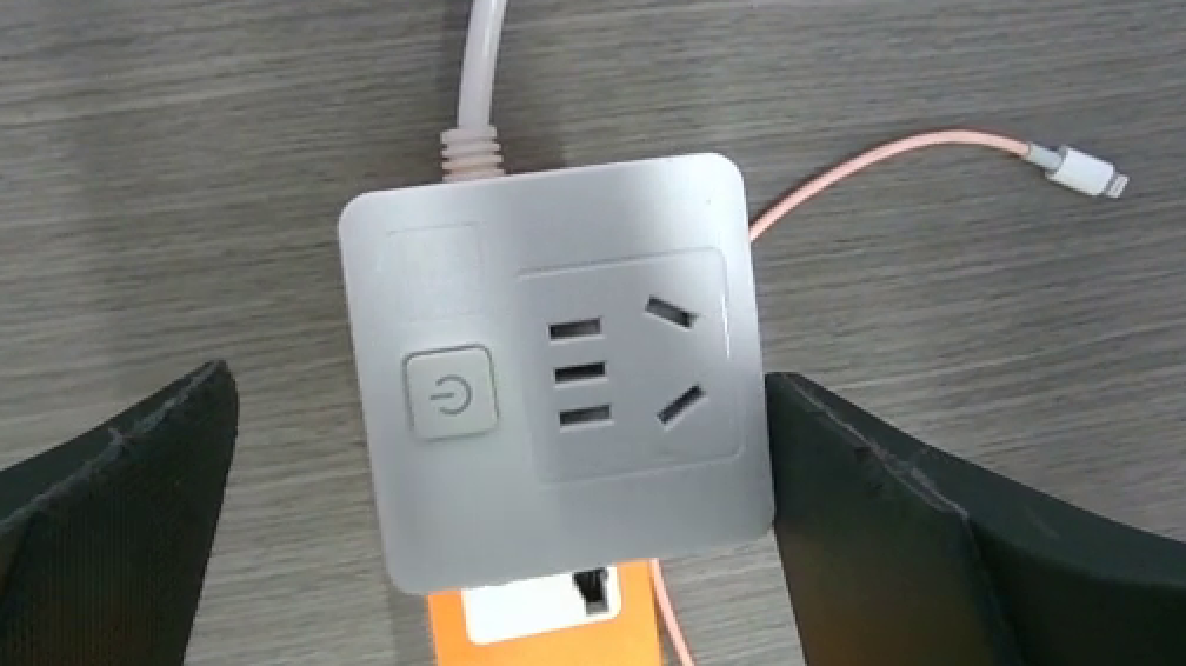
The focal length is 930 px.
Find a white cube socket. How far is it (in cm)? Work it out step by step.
Location: (556, 323)
Endpoints: (361, 397), (758, 350)
Span in the image = √((758 − 361)² + (397 − 350)²) = 400 px
True span ≈ 5.8 cm
Depth = focal length × true span / span in the image = 930 × 5.8 / 400 = 13.5 cm
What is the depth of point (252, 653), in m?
0.22
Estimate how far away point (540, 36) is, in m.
0.22
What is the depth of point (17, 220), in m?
0.20
